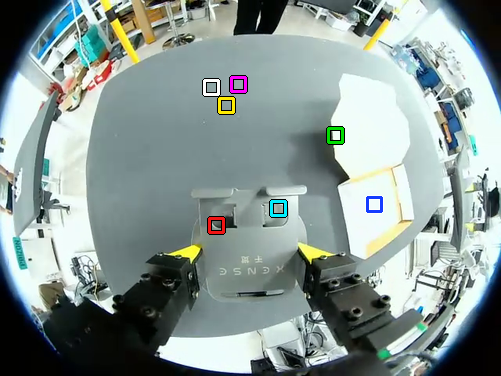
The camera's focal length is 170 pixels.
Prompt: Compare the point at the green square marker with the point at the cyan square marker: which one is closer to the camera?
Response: The point at the cyan square marker is the nearer one.

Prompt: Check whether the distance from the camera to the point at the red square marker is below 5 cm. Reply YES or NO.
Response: NO

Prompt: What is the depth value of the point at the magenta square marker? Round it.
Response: Its depth is about 29 cm.

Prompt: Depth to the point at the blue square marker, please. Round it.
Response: I'd estimate 28 cm.

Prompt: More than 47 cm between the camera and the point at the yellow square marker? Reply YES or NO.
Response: NO

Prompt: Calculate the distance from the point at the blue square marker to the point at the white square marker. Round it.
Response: Looks like 42 cm.

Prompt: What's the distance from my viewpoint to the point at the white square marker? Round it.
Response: 29 cm.

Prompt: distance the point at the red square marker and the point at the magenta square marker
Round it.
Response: About 30 cm, straight-line.

